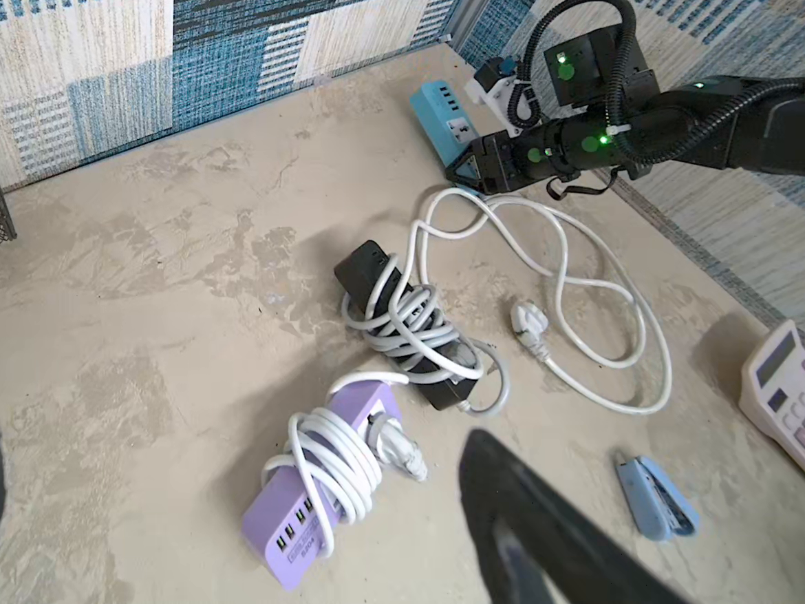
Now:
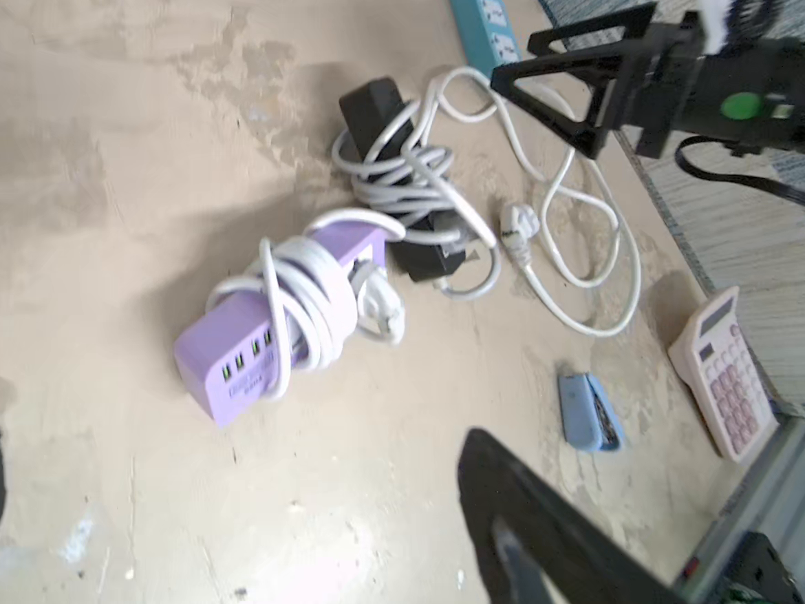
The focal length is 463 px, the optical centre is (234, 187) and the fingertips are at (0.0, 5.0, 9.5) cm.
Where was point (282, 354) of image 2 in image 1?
[322, 517]
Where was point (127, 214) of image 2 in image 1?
[188, 416]
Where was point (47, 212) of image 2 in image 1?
[130, 432]
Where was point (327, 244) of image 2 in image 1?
[341, 409]
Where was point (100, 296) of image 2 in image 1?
[180, 492]
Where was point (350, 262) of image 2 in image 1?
[363, 420]
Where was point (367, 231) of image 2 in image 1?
[373, 388]
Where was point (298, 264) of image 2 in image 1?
[319, 436]
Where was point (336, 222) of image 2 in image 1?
[347, 385]
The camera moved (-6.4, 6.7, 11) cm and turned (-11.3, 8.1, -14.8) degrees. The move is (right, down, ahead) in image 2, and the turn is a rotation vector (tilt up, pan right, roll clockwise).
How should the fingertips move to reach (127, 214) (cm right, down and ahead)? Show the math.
Match in image 1: (188, 416)
Lens distortion: small, but non-square pixels can throw off triangulation
Depth ≈ 31.9 cm
Right of the camera ≈ -7.4 cm
Down from the camera ≈ 1.7 cm
From the fingertips = (right, down, depth) - fingertips = (-7.4, 1.7, 31.9) - (0.0, 5.0, 9.5) = (-7.4, -3.3, 22.4) cm
Between the fingers? no
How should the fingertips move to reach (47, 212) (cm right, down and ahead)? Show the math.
Match in image 1: (130, 432)
Lens distortion: small, but non-square pixels can throw off triangulation
Depth ≈ 30.0 cm
Right of the camera = (x - centre x) × depth / focal length = (47 - 234) × 30.0 / 463 = -12.1 cm
Down from the camera = (y - centre y) × depth / focal length = (212 - 187) × 30.0 / 463 = 1.6 cm
From the fingertips = (right, down, depth) - fingertips = (-12.1, 1.6, 30.0) - (0.0, 5.0, 9.5) = (-12.1, -3.4, 20.5) cm
Between the fingers? no
